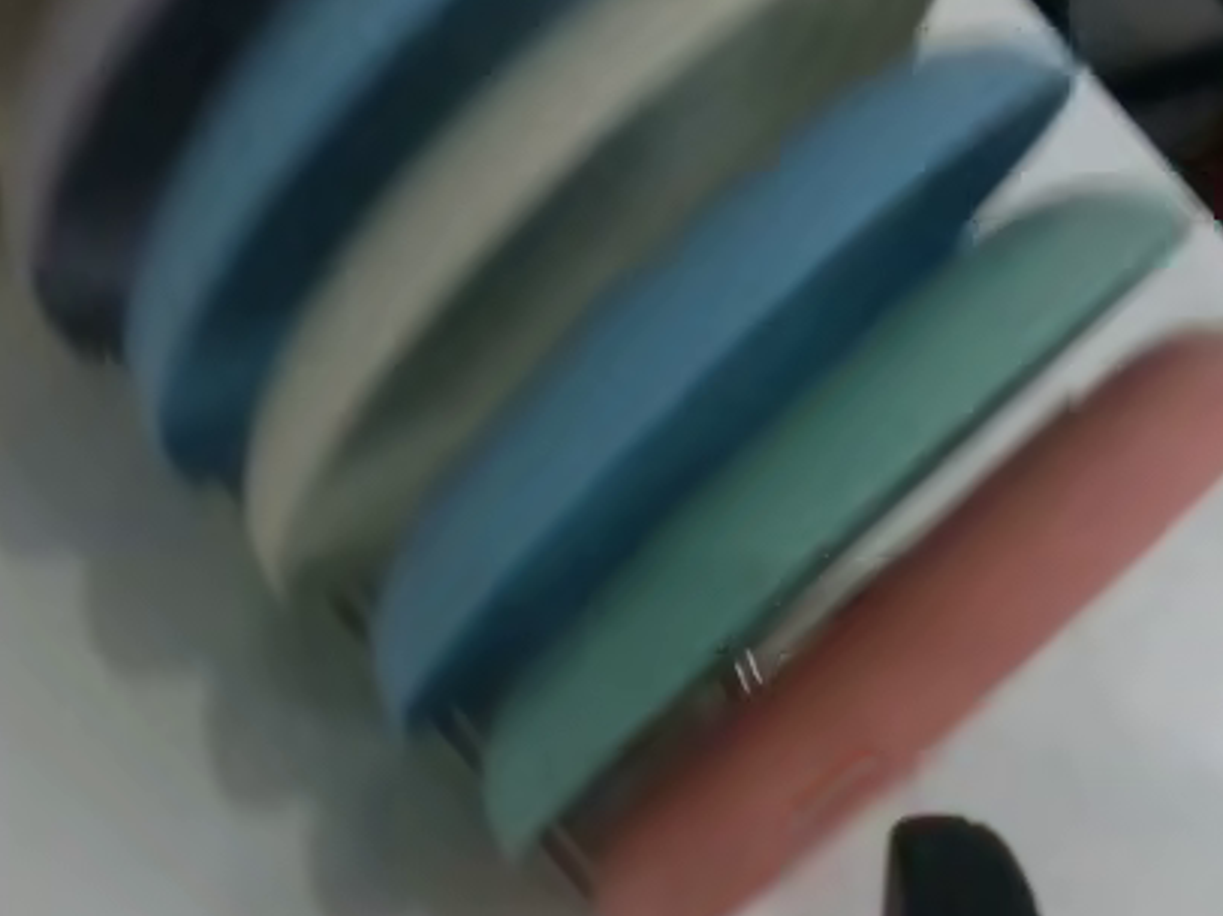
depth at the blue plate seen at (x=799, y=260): 29.9 cm
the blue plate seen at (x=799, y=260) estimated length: 16.5 cm
